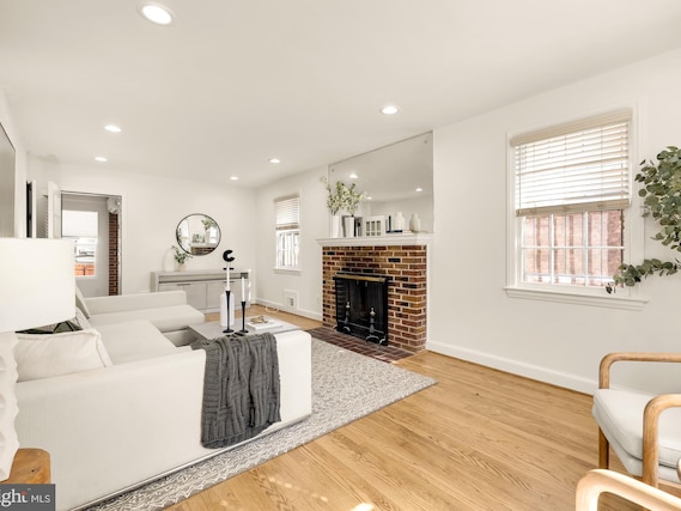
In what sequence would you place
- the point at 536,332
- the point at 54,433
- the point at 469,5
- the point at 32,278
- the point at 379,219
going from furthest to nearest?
the point at 379,219 > the point at 536,332 > the point at 469,5 > the point at 54,433 > the point at 32,278

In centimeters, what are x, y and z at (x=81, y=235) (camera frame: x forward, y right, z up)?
(615, -446, 36)

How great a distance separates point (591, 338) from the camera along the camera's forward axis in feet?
8.33

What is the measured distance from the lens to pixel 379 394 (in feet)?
8.68

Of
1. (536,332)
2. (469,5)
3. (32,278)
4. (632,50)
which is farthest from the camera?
(536,332)

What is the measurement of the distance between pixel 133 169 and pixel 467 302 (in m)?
5.28

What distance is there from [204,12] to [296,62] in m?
0.65

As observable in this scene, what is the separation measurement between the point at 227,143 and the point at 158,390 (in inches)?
128

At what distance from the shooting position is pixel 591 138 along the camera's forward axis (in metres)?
2.54

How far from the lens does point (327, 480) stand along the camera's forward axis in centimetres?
170

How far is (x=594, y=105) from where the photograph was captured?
2.49m

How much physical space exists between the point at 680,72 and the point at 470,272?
79.5 inches

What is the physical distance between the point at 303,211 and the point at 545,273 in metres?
3.79

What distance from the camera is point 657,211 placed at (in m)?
2.02

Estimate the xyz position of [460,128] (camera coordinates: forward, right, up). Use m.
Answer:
(3.37, 1.20, 1.27)

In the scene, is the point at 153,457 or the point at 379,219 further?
the point at 379,219

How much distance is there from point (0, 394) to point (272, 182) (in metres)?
5.77

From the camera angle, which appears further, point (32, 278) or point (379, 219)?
point (379, 219)

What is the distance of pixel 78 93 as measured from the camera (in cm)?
290

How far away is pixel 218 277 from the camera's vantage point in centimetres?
618

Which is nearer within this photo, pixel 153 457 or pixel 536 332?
pixel 153 457

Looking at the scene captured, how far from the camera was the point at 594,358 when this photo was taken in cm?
253

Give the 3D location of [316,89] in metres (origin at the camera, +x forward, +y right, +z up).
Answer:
(2.75, -0.18, 1.33)
